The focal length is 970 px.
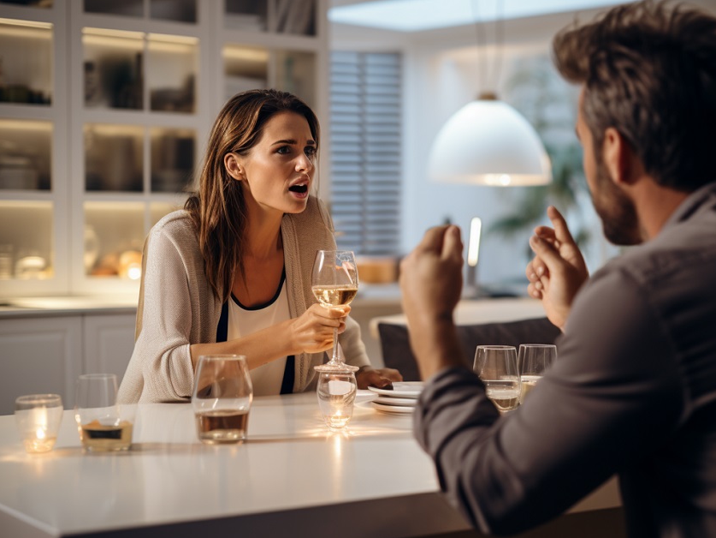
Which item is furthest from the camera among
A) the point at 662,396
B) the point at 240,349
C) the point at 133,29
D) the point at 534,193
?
the point at 534,193

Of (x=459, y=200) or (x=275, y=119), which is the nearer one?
(x=275, y=119)

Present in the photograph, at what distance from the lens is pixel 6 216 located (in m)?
4.09

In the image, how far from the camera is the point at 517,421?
0.99m

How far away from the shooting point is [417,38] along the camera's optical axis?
6774mm

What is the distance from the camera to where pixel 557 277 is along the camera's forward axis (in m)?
1.56

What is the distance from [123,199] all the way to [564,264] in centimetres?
309

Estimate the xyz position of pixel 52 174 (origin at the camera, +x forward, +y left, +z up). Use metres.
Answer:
(4.12, 1.29, 0.40)

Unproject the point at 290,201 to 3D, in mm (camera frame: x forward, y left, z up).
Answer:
(2328, 162, 161)

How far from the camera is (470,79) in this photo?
22.5 ft

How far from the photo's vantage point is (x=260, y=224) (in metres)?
2.41

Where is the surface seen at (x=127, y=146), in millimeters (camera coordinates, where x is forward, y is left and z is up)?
(4370, 1036, 553)

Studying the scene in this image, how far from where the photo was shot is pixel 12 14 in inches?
157

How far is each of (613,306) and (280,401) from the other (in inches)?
45.9

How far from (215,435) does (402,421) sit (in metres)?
0.40

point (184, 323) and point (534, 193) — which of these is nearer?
point (184, 323)

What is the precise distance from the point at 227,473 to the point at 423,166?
579 cm

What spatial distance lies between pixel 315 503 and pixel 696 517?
0.44m

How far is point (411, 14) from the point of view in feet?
21.7

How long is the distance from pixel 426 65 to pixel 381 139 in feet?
2.01

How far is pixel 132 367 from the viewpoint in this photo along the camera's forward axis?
2183 mm

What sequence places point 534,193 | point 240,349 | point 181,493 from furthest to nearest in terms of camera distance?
point 534,193, point 240,349, point 181,493

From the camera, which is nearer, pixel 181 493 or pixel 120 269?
pixel 181 493
